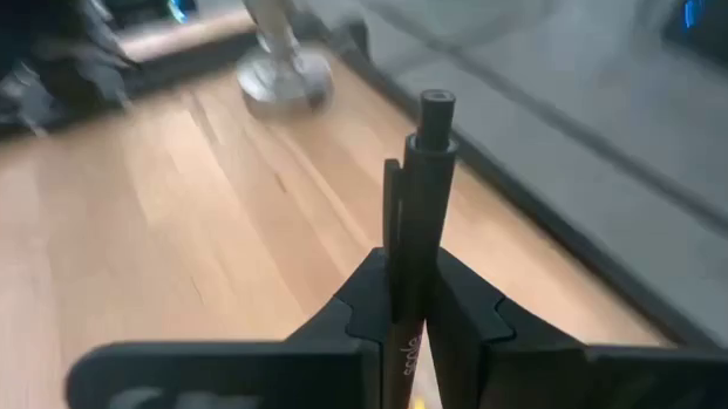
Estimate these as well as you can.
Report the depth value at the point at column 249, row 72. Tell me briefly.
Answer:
Roughly 20.1 inches.
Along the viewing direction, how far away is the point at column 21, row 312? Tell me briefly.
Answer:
13.2 inches.
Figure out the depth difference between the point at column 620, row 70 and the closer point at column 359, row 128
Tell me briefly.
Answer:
Roughly 67.6 inches farther from the camera.
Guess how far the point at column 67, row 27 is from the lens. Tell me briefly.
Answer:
Roughly 18.5 inches.
